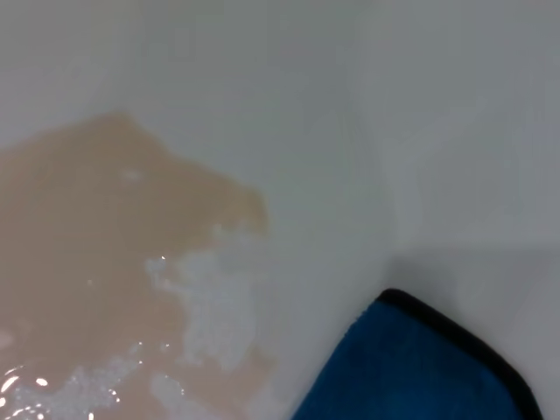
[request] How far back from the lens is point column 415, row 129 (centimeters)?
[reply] 27.3 centimeters
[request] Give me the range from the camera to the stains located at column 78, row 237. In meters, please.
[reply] 0.252 meters
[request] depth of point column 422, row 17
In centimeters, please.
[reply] 28.3 centimeters
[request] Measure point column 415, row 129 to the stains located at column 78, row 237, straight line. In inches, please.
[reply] 6.9 inches
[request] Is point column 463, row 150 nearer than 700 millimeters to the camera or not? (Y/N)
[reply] Y
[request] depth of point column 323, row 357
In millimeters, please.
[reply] 255 millimeters
